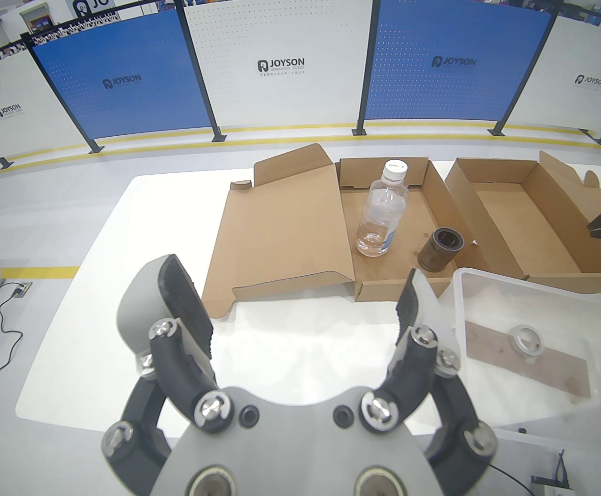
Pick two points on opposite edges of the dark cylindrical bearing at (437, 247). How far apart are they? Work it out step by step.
Real size ≈ 5.1 cm
Edges: (428, 239), (451, 260)
Size in the image = √((451 − 428)² + (260 − 239)²) = 31 px
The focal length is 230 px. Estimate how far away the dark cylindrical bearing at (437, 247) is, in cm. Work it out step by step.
Distance = focal length × real size ÷ size in the image = 230 × 5.1 ÷ 31 = 37.8 cm
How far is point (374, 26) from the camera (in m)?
1.630
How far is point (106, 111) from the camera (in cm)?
214.6
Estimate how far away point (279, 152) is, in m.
2.097
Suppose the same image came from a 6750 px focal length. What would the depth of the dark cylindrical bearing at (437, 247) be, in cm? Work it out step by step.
Distance = focal length × real size ÷ size in the image = 6750 × 5.1 ÷ 31 = 1110.5 cm
